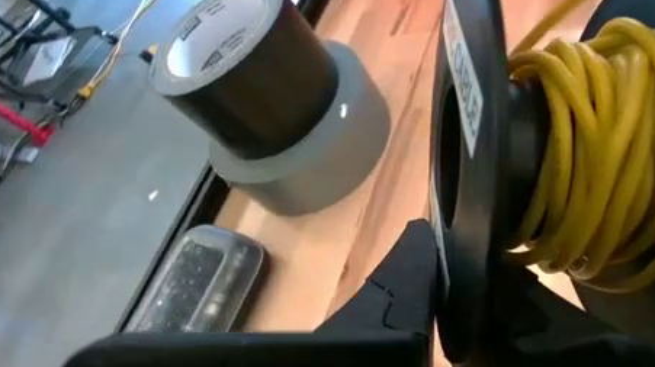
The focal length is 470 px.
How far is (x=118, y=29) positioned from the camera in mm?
3153

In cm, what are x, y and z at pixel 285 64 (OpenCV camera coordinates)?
(-2.5, -7.5, 29.9)

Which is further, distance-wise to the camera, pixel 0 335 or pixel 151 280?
pixel 0 335

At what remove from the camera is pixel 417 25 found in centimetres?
41.3

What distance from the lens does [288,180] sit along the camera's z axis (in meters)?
0.330

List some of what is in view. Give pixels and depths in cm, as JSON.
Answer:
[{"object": "spool", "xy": [599, 150], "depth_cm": 8.0}]

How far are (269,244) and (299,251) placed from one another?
0.104ft

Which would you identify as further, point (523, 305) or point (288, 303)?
point (288, 303)

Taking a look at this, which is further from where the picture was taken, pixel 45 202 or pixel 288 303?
pixel 45 202

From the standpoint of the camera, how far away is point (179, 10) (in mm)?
2921

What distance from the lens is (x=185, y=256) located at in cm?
35.3

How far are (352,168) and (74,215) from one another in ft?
7.109

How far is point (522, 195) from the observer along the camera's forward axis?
0.087 metres

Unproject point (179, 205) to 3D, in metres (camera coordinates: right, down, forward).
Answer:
(-0.550, 0.081, 1.857)

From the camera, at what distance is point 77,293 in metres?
1.869

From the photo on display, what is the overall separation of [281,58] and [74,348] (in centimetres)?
175.2

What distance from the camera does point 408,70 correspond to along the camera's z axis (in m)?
0.387

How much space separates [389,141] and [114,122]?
2.434m
